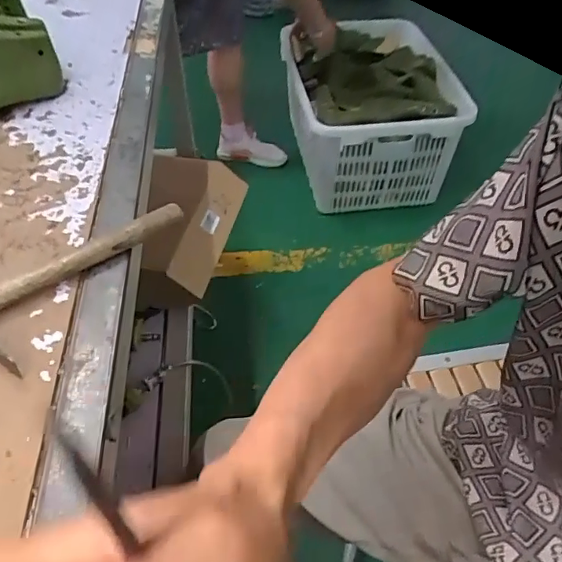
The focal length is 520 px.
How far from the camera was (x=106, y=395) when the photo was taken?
39.6 cm

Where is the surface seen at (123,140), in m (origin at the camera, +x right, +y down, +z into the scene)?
(-0.183, -0.164, 0.608)

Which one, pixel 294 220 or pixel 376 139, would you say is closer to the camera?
pixel 376 139

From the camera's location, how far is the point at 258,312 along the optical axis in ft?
4.492

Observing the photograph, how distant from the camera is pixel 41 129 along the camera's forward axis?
64.0 centimetres

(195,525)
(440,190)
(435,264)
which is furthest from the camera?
(440,190)

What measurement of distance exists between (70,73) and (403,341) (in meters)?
0.611

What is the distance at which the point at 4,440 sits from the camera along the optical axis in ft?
1.224

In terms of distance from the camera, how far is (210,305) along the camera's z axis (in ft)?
4.424

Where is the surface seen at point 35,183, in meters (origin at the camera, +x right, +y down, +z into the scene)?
(-0.268, -0.107, 0.570)

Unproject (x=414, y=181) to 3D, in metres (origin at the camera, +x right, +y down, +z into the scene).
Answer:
(0.382, -0.285, 1.499)

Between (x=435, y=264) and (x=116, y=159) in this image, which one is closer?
(x=435, y=264)

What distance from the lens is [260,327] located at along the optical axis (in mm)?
1363

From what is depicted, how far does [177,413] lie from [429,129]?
977mm

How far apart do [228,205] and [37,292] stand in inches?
24.08

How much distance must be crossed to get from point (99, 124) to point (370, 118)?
2.963ft

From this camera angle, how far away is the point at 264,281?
144.2cm

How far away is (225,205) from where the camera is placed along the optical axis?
3.400 ft

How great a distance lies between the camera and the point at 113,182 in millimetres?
566

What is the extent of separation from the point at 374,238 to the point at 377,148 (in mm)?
362

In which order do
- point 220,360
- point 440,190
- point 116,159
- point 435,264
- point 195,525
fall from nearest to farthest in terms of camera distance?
1. point 195,525
2. point 435,264
3. point 116,159
4. point 220,360
5. point 440,190

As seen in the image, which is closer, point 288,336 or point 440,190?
point 288,336

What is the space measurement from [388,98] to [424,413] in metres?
1.069
